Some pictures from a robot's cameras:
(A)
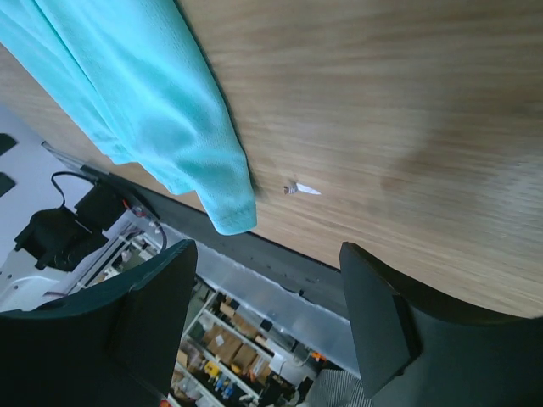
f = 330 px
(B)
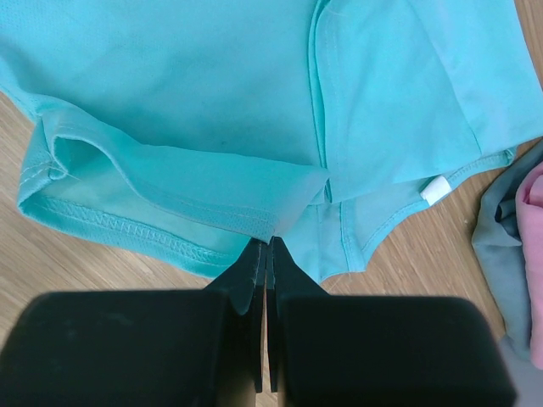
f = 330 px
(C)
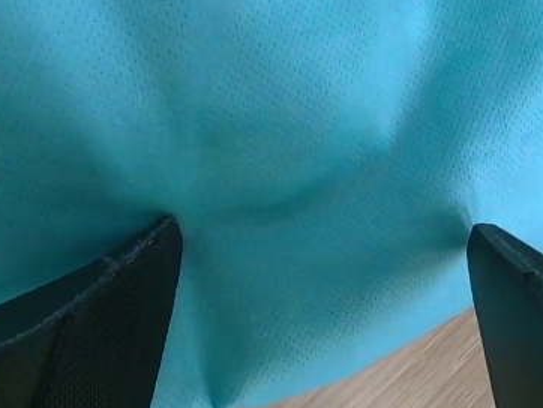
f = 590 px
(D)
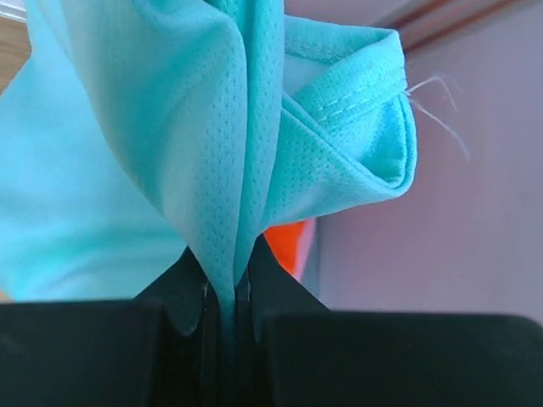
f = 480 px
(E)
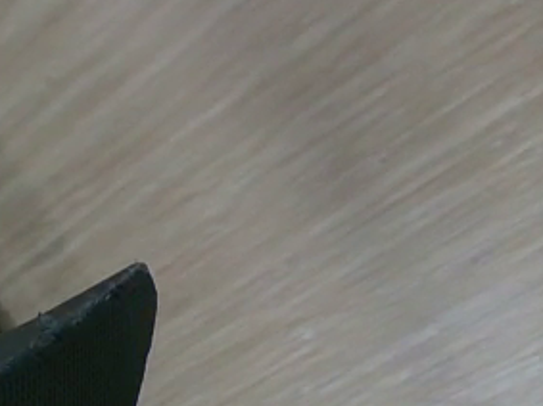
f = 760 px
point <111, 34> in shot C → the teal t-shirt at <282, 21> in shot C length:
3.7 cm
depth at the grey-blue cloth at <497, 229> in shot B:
29.3 cm
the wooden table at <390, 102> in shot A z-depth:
10.0 cm
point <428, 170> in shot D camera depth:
34.1 cm
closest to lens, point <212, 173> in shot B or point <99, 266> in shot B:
point <212, 173> in shot B
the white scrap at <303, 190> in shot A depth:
17.8 cm
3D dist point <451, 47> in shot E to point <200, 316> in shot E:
18.9 cm
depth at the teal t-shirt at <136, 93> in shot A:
17.4 cm
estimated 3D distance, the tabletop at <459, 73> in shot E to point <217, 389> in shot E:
20.8 cm
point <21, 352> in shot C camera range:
7.8 cm
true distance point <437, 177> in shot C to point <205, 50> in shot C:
6.8 cm
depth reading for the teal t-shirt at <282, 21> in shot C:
13.3 cm
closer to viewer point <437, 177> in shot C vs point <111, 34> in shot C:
point <111, 34> in shot C
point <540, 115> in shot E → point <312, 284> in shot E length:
13.5 cm
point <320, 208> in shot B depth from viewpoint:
25.9 cm
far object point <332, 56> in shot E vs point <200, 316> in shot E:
point <200, 316> in shot E
